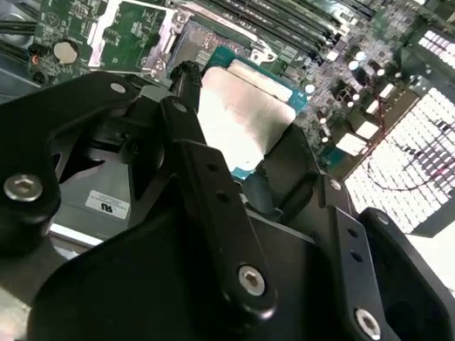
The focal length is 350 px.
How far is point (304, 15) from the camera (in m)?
0.279
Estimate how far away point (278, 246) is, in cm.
8.5
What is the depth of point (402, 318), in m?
0.092
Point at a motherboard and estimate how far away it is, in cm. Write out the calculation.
Pixel: (316, 5)
Opposite edges: (35, 39), (408, 39)
Span in pixels = 408 − 35 = 373 px
Real span ≈ 32.0 cm
Distance from the camera = focal length × real span ÷ span in pixels = 350 × 32.0 ÷ 373 = 30.0 cm
